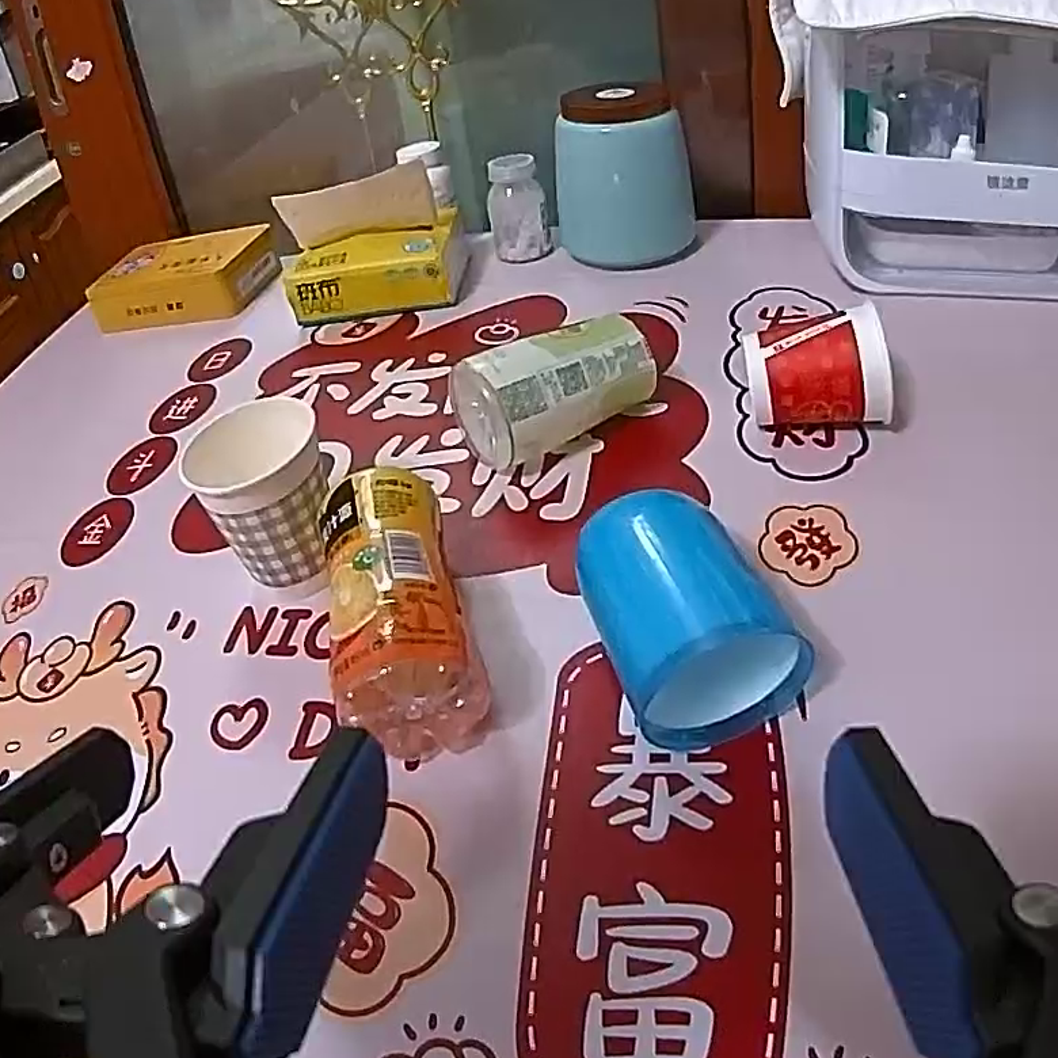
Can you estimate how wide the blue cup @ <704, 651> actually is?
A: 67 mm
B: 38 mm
A
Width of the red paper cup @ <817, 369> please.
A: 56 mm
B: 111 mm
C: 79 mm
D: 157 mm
C
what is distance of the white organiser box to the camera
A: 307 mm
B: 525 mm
B
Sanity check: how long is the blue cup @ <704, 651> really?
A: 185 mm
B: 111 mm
B
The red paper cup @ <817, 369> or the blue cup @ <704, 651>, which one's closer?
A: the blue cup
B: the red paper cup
A
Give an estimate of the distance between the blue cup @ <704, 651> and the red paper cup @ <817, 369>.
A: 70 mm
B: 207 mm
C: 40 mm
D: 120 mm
B
